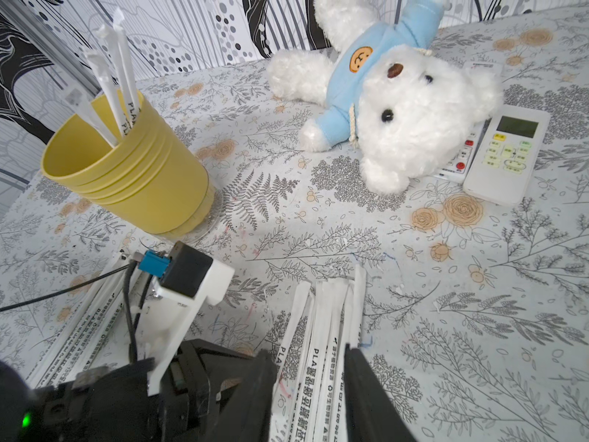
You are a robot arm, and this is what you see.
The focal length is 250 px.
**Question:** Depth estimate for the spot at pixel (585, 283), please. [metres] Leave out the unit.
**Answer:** 0.205

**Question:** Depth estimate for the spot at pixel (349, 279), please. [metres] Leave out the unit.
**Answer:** 0.270

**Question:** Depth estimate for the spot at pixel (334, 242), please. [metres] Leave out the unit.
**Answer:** 0.295

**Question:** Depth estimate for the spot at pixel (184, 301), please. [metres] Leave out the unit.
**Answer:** 0.183

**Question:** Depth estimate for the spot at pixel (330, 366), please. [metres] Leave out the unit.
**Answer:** 0.232

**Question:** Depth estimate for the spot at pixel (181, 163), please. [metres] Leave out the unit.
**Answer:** 0.290

